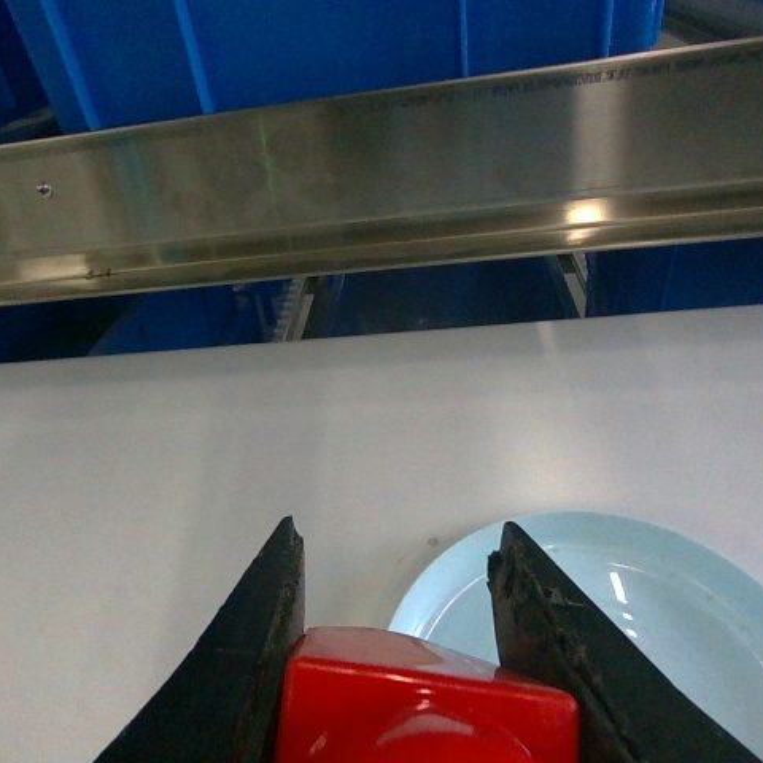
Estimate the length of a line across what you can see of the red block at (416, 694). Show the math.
Physical size ≈ 3.2 cm
Edges: (283, 694), (568, 694)
Size in the image = 568 - 283 = 285 px
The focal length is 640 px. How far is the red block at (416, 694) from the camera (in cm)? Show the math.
Depth = focal length · physical size / size in the image = 640 · 3.2 / 285 = 7.2 cm
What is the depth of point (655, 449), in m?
0.357
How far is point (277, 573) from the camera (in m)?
0.081
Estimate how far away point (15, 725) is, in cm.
30.4
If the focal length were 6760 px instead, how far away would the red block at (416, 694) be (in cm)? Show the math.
Depth = focal length · physical size / size in the image = 6760 · 3.2 / 285 = 75.9 cm
